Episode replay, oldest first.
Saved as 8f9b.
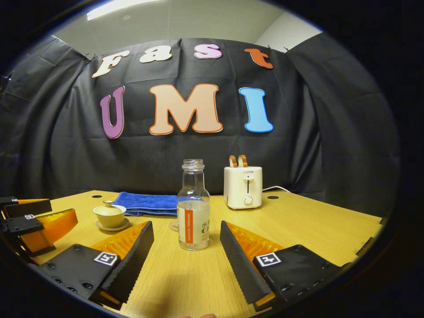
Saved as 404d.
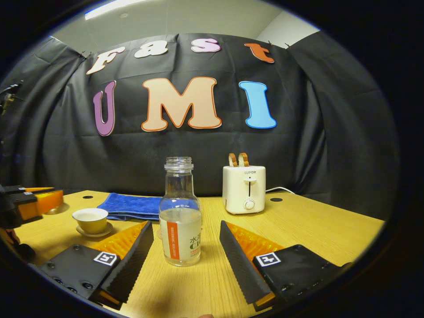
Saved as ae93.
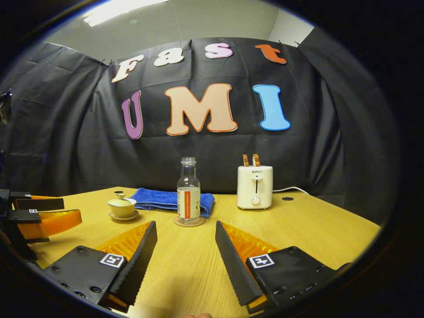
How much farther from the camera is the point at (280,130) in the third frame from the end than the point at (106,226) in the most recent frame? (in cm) 42.6 cm
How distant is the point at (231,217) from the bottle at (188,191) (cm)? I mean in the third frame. 17.7 cm
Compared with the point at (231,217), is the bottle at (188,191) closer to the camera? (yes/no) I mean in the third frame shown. yes
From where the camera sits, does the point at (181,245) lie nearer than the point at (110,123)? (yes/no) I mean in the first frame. yes
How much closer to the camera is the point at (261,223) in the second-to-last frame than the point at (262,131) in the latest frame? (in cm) 30.9 cm
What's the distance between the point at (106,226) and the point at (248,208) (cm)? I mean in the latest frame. 45.5 cm
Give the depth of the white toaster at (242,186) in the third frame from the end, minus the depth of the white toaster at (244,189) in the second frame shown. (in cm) 6.1 cm
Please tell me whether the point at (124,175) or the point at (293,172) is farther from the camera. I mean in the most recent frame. the point at (124,175)
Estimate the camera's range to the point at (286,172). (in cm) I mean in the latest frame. 63.1 cm
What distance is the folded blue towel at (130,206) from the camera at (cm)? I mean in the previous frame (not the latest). 37.7 cm
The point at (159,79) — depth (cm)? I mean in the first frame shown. 64.2 cm
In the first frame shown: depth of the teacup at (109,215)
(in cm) 22.9 cm
